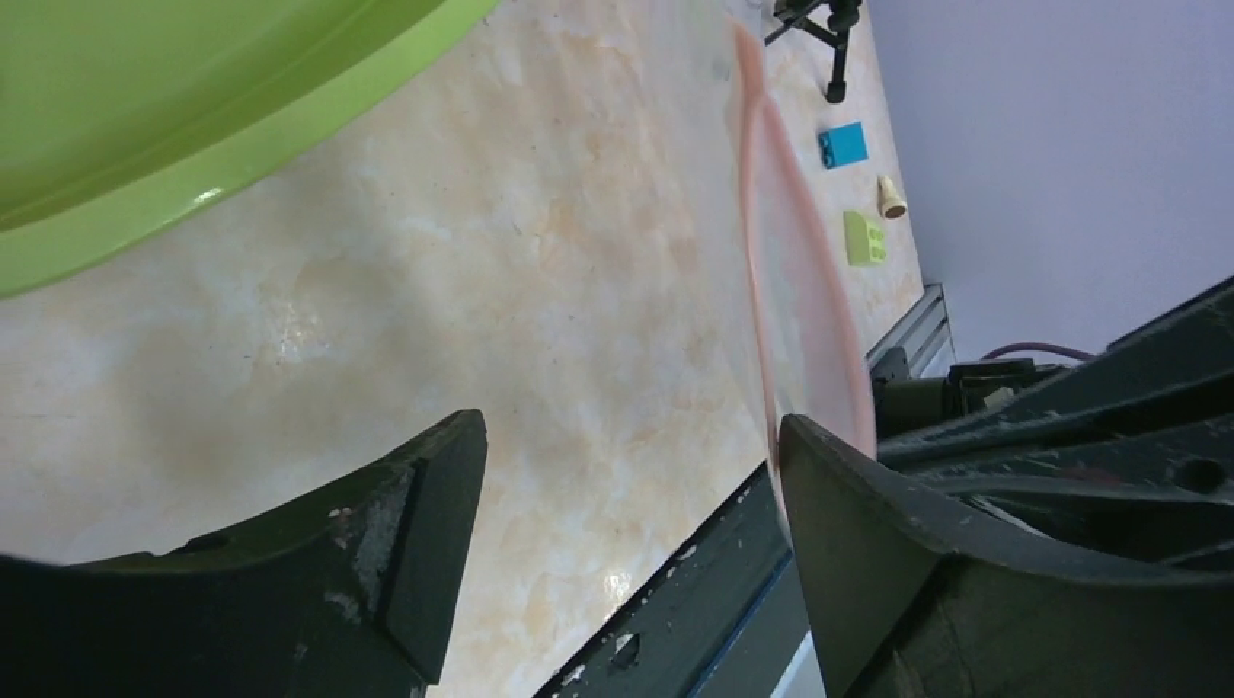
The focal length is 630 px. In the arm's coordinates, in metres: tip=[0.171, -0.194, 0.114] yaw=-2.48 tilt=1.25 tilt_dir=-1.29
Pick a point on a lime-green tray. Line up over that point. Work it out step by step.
Lime-green tray: at (169, 95)
Going straight down, the gripper lands at: (401, 446)
Error right in the image ≈ -0.081 m
Error up in the image ≈ 0.091 m
Image right, in the arm's axes = (cos(yaw), sin(yaw)) = (cos(-2.48), sin(-2.48)) = (-0.789, -0.614)
Image up, in the arm's axes = (-sin(yaw), cos(yaw)) = (0.614, -0.789)
Move = error right × image right + error up × image up = -0.081 × (-0.789, -0.614) + 0.091 × (0.614, -0.789) = (0.120, -0.022) m
Goal = tip + move = (0.171, -0.194) + (0.120, -0.022) = (0.291, -0.216) m
Length of the move = √(0.120² + (-0.022)²) = 0.122 m
Lined up already (within 0.02 m)? 0.122 ≥ 0.02, so no
